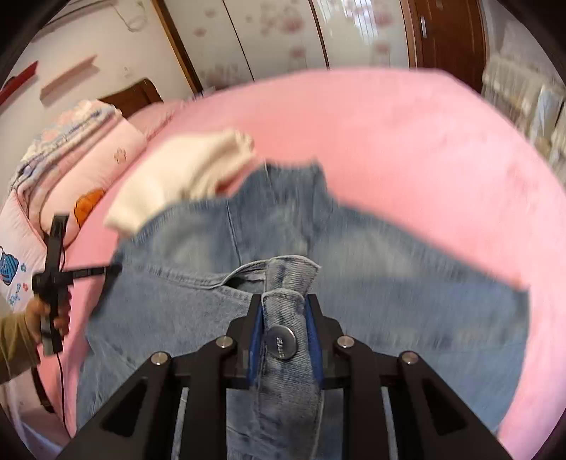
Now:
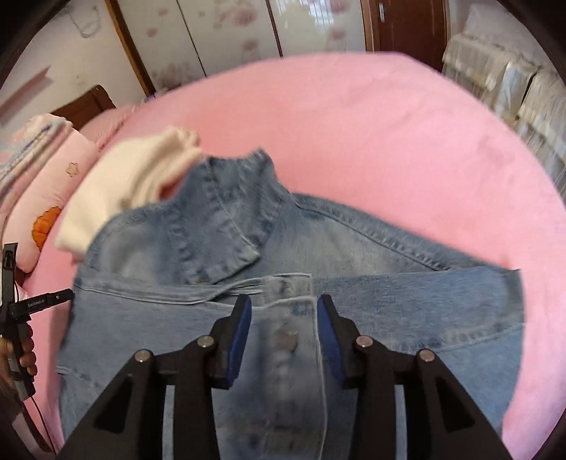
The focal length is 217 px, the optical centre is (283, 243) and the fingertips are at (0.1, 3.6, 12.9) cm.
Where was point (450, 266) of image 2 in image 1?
[466, 277]
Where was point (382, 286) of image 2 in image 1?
[407, 288]
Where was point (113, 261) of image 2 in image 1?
[168, 244]
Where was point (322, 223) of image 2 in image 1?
[364, 230]
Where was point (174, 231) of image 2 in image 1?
[232, 224]
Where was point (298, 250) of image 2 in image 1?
[342, 251]
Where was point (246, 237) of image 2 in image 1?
[299, 236]
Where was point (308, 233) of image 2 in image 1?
[351, 238]
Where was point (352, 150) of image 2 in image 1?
[394, 168]
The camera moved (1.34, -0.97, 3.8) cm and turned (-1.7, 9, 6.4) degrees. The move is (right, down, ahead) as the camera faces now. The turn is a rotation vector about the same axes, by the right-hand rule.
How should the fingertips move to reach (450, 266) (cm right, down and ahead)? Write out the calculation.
Same point in image 1: (466, 277)
Lens distortion: too large to triangulate
Estimated depth ≈ 15.8 cm
Right of the camera ≈ 15.7 cm
Down from the camera ≈ 2.1 cm
From the fingertips = (right, down, depth) − fingertips = (15.7, 2.1, 15.8) − (0.1, 3.6, 12.9) = (15.6, -1.5, 2.9) cm
Between the fingers? no
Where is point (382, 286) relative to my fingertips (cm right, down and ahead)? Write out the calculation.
Same point in image 1: (407, 288)
Lens distortion: significant, but it mostly cancels in the depth
Corrected for the turn = (407, 288) rotated by (1.7, -9, -6.4) degrees = (368, 267)
Disparity in y = 267 − 286 = -19 px
Pixels from centre = 267 − 243 = 24 px
Depth = (focal length × move down − pixels from centre × move ahead) ÷ disparity = (217 × (-0.97) − 24 × 3.8) ÷ (-19) = (-210.49 − 91.2) ÷ (-19) = -301.69 ÷ (-19) = 15.9 cm
Right of the camera ≈ 8.0 cm
Down from the camera ≈ 3.4 cm
From the fingertips = (right, down, depth) − fingertips = (8.0, 3.4, 15.9) − (0.1, 3.6, 12.9) = (7.9, -0.2, 3.0) cm
Between the fingers? no
